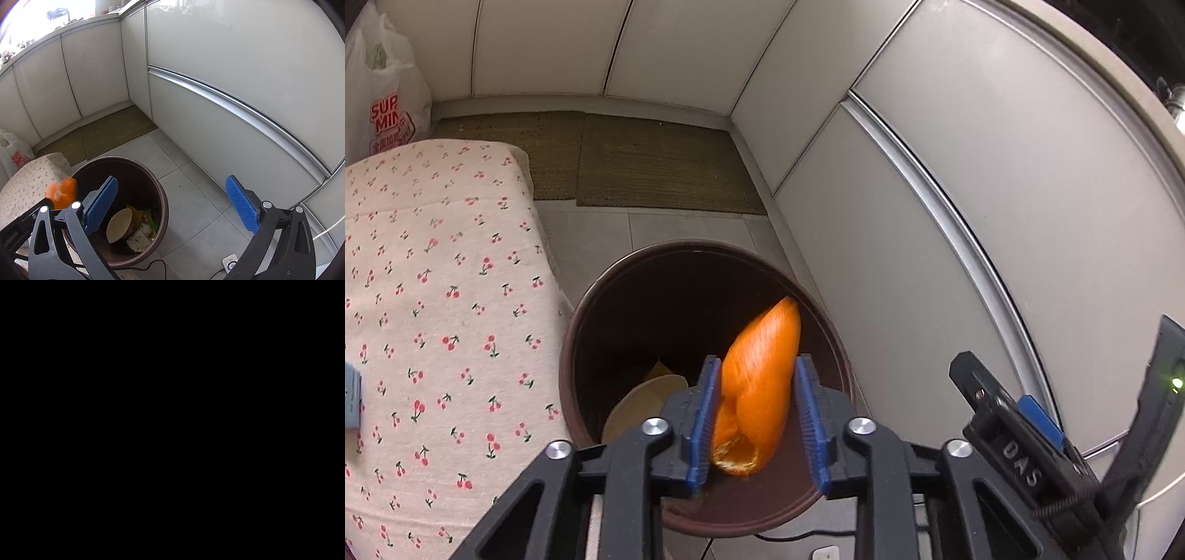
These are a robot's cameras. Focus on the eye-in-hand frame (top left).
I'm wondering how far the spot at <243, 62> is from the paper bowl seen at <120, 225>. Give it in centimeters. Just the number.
54.7
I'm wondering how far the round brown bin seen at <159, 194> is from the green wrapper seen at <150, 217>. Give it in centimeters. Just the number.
27.4
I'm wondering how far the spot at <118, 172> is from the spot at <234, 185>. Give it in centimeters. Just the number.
30.5
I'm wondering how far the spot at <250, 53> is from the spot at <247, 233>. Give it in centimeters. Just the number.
58.5
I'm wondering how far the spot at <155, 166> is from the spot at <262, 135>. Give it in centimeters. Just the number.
49.9
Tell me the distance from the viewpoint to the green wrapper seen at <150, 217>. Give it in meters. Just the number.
0.431
